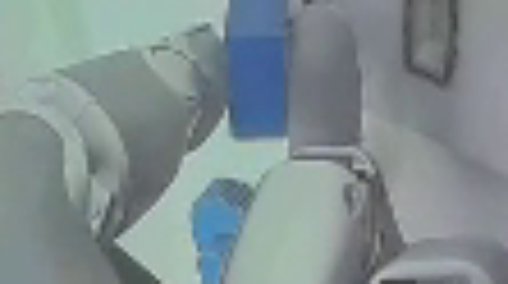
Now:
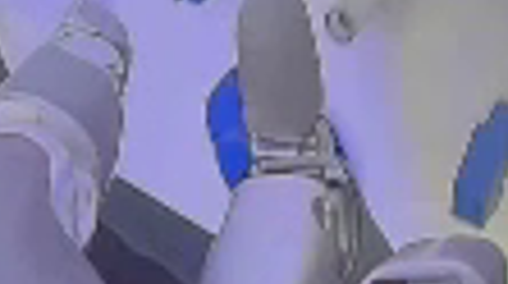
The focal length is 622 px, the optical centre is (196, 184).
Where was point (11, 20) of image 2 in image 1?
[5, 77]
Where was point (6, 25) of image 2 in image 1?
[0, 79]
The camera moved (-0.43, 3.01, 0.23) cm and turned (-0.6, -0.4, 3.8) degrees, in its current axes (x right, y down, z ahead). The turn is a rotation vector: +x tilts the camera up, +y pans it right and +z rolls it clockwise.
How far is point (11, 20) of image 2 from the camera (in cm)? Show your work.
In image 1: (5, 77)
Lens distortion: too large to triangulate
Depth by eye ≈ 35.1 cm
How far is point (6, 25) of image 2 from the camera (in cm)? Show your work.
In image 1: (0, 79)
Lens distortion: too large to triangulate
Depth by eye ≈ 36.1 cm
